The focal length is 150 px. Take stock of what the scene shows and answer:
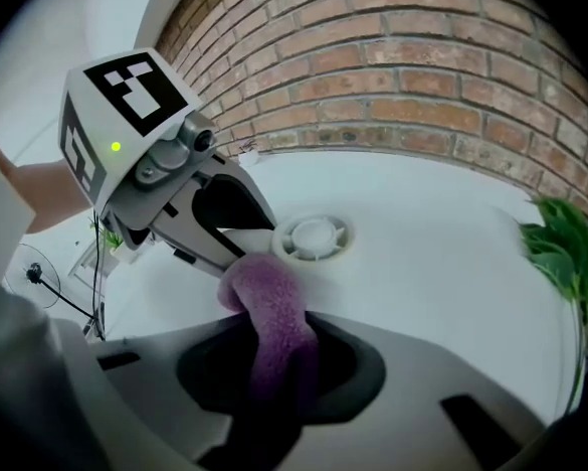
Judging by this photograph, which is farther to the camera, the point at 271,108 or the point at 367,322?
the point at 271,108

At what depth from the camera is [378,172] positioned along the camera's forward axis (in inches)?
9.49

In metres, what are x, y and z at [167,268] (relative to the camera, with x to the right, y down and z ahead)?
(-0.189, 0.049, 0.182)

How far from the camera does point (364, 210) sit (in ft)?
0.595

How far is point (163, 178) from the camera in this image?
7.5 cm

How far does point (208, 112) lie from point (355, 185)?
2.097 feet

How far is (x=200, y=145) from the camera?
0.302 ft

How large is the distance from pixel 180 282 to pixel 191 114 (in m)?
0.182

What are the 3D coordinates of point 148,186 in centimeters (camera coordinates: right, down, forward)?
(-8.9, -3.0, 6.8)

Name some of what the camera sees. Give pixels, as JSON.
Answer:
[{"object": "cloth", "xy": [268, 312]}]

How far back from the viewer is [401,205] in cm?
17.3

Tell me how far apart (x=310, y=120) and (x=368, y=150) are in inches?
6.39

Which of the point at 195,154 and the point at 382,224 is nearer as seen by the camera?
the point at 195,154

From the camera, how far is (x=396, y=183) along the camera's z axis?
209 millimetres

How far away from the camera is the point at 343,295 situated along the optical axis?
11.6 cm

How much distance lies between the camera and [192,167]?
0.099 m

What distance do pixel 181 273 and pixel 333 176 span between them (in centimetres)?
28.6

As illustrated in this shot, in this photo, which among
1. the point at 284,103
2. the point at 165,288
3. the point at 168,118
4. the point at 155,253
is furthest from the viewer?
the point at 284,103
